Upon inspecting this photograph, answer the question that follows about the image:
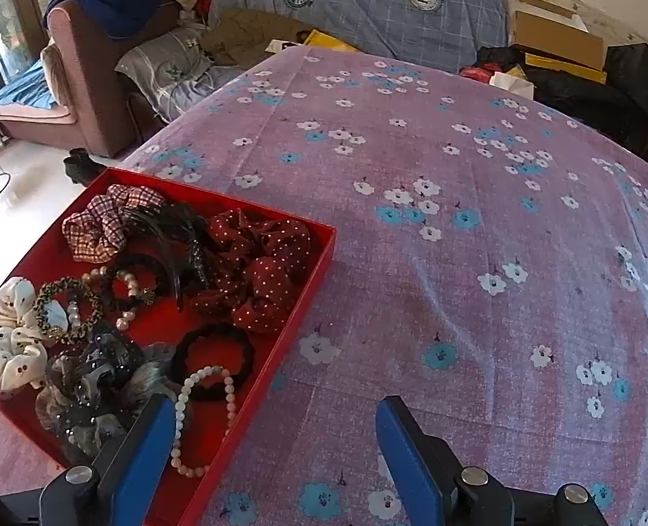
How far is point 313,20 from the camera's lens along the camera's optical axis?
143.8cm

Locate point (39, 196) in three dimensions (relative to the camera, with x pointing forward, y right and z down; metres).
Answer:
(1.568, -1.505, -0.410)

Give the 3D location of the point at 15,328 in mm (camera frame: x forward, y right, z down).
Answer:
(213, -237, 45)

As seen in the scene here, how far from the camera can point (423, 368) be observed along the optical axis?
0.246 m

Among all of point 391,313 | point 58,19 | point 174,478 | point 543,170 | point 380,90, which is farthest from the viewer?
point 58,19

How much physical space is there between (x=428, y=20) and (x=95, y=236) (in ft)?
5.080

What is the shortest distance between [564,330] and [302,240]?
0.775ft

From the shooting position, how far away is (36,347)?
20.5cm

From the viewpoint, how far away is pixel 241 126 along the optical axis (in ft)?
1.444

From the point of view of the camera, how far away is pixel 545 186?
40.2cm

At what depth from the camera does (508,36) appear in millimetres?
1175

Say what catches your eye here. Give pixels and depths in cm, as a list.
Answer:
- table (465,310): 28.0 cm

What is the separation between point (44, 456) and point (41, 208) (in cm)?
187.9

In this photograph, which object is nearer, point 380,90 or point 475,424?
point 475,424

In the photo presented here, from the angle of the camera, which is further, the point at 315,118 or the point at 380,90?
the point at 380,90

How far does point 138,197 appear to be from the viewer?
0.295 m

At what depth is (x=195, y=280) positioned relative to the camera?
0.250 m

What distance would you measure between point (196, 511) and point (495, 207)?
0.378m
